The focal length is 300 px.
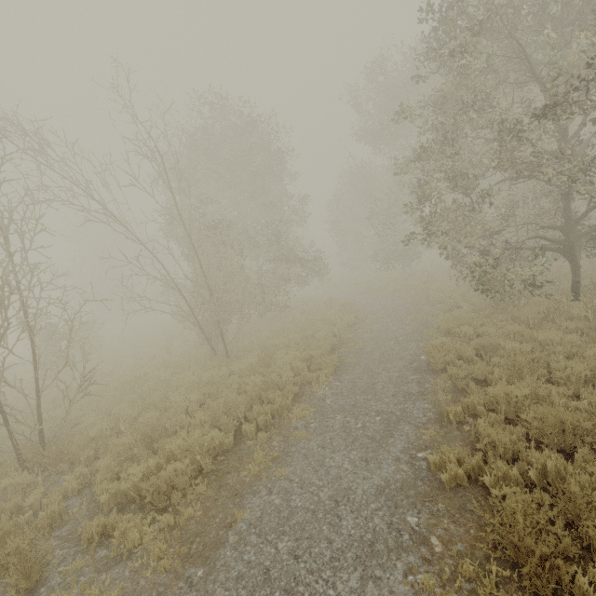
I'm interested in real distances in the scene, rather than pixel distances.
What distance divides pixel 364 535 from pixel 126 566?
11.3 feet

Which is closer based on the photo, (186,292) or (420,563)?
(420,563)

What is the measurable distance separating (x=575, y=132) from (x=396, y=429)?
10959mm

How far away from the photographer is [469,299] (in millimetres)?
14109

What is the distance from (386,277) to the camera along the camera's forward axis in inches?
1091

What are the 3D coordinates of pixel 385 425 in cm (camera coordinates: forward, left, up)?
(641, -187, -273)

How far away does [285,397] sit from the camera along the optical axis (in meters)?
7.86

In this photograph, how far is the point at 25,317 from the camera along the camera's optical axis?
7.70 m

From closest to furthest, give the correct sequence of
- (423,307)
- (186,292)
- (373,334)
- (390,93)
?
1. (373,334)
2. (423,307)
3. (390,93)
4. (186,292)

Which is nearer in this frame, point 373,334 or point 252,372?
point 252,372

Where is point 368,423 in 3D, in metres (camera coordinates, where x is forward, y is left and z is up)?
(6.61, -1.56, -2.78)

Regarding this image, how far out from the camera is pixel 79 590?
3.98m

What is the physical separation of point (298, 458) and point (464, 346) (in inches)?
235

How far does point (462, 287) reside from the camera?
16500 mm

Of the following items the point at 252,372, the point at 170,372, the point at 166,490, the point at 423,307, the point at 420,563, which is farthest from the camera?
the point at 423,307

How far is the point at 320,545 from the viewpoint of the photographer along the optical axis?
4078 millimetres

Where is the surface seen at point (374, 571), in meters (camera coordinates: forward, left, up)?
(3.61, -0.93, -3.31)

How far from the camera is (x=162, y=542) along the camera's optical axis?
4.64m

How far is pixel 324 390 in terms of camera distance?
28.2 ft

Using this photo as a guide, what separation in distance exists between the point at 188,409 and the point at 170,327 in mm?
17916

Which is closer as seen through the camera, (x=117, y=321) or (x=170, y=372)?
(x=170, y=372)

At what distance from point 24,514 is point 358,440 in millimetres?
6618

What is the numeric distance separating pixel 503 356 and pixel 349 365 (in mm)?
4343
